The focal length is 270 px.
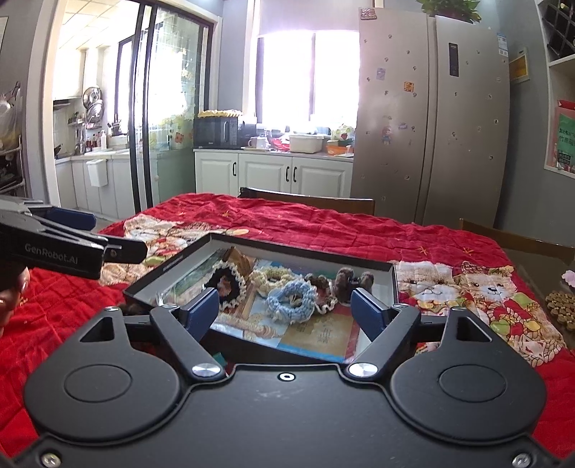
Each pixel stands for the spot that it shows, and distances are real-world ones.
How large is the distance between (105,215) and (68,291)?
2.928 metres

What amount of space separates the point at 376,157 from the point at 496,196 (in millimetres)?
761

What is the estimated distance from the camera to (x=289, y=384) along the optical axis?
2.06 inches

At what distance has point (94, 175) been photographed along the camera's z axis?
238.3cm

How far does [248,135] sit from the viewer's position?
212.7 cm

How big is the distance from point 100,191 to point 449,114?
3324mm

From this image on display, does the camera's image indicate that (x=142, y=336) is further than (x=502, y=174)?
No

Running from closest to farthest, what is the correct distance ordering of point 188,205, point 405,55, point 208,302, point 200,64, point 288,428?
point 288,428 → point 208,302 → point 188,205 → point 405,55 → point 200,64

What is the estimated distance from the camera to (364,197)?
4.780 ft

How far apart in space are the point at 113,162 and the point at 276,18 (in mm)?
2166

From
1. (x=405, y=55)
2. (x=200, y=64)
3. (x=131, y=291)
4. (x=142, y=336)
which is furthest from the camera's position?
(x=200, y=64)

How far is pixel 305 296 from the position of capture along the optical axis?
31.1 centimetres

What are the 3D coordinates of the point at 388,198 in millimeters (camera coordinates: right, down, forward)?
(568, -157, 1406)

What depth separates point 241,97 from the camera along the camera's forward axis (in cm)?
224.2

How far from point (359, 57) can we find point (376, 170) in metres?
0.643

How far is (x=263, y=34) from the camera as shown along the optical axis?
2037mm

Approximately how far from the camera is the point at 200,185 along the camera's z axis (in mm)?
2254

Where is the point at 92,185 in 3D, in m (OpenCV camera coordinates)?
(-2.197, -0.473, 2.444)

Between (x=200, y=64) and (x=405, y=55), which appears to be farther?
(x=200, y=64)

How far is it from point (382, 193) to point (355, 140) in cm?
32.3

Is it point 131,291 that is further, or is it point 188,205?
point 188,205

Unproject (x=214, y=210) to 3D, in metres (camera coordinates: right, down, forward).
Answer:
(-0.190, -0.044, 0.691)

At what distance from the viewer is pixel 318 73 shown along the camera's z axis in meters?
2.037
